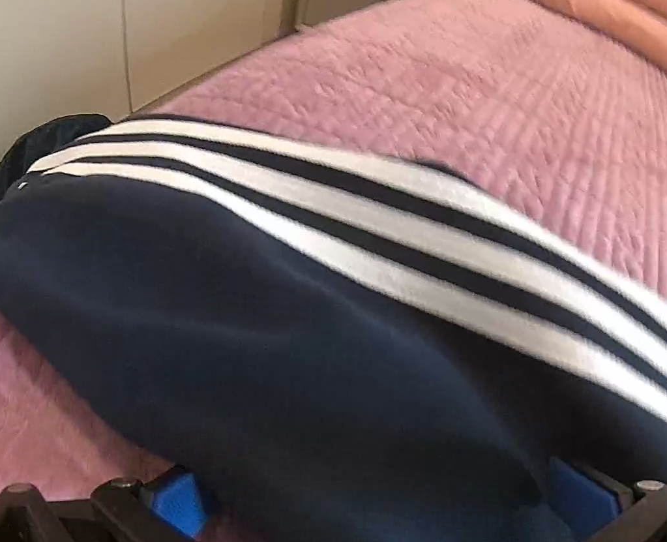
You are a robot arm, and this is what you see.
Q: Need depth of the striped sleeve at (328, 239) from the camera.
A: About 182 millimetres.
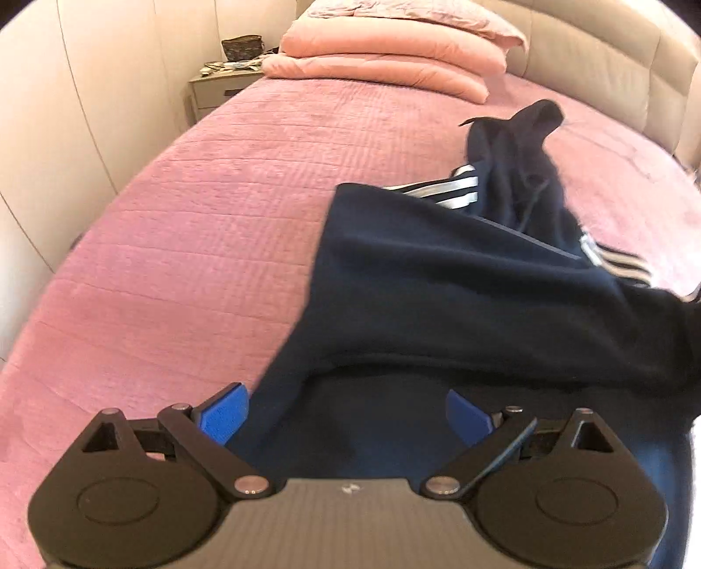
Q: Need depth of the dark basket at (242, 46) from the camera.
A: About 1159 millimetres.
